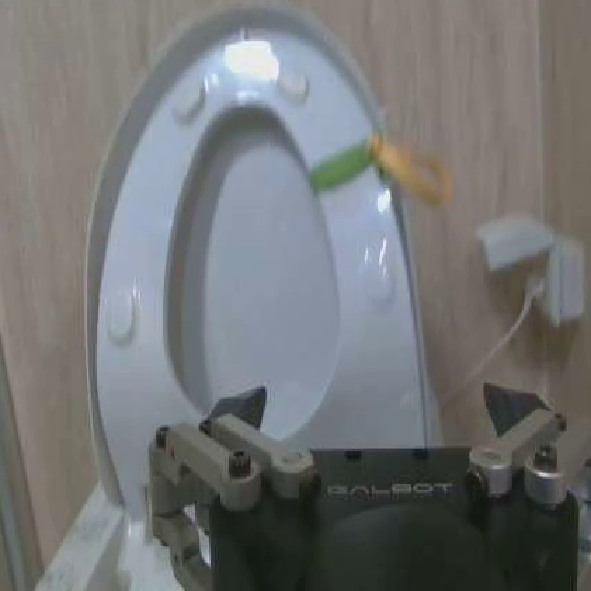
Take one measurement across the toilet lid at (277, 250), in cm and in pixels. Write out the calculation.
Actual size ≈ 36.7 cm
Opposite edges: (87, 275), (401, 234)
Apparent size = √((401 − 87)² + (275 − 234)²) = 317 px
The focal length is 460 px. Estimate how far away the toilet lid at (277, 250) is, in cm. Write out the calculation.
Distance from the camera = focal length × actual size ÷ apparent size = 460 × 36.7 ÷ 317 = 53.3 cm
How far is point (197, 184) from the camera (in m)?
0.56
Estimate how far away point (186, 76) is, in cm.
57.1
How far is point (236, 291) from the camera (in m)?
0.59
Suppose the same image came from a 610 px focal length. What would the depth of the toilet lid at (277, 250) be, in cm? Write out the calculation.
Distance from the camera = focal length × actual size ÷ apparent size = 610 × 36.7 ÷ 317 = 70.6 cm
